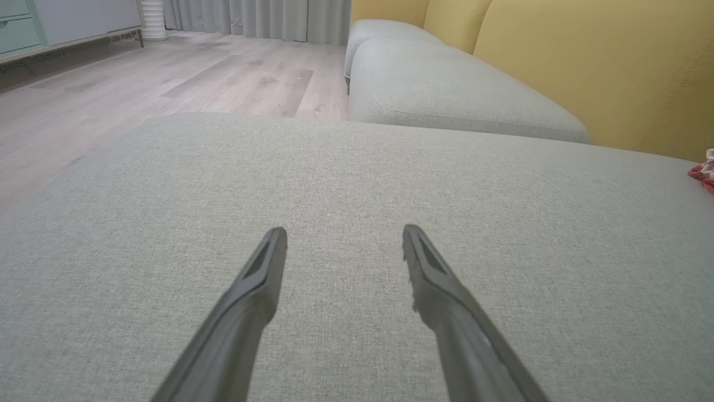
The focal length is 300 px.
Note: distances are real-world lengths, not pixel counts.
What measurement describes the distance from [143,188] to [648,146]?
3.162 ft

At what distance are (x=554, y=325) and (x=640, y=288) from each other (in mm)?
98

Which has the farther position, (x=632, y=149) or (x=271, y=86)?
(x=271, y=86)

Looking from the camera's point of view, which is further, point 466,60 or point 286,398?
point 466,60

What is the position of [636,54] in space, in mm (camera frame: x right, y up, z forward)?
(646, 338, 692)

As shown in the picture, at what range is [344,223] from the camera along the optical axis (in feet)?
0.852

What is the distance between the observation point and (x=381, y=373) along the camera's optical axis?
0.172 m

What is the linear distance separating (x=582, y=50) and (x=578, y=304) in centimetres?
94.0

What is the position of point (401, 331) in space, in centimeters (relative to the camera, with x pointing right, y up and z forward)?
(2.8, -8.4, 19.1)

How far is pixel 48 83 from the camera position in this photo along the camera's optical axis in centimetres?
156.2

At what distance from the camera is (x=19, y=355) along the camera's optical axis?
0.500ft

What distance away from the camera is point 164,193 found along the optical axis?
0.896 ft

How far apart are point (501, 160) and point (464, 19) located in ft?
5.532

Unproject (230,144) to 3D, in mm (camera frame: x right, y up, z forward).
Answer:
(-158, 71, 368)

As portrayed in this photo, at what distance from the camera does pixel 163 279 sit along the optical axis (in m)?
0.200

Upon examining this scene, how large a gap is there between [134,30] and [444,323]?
3.422 metres

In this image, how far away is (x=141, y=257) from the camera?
0.212 metres

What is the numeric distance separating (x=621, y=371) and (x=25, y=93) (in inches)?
92.82

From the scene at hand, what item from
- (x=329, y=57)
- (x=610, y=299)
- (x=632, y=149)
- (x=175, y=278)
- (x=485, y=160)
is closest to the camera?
(x=175, y=278)

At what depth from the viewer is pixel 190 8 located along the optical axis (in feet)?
10.823

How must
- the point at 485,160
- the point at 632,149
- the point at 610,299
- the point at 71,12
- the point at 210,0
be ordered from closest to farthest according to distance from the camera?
the point at 610,299
the point at 485,160
the point at 632,149
the point at 71,12
the point at 210,0

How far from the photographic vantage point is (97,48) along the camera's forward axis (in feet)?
7.636

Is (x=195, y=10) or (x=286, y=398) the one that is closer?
(x=286, y=398)
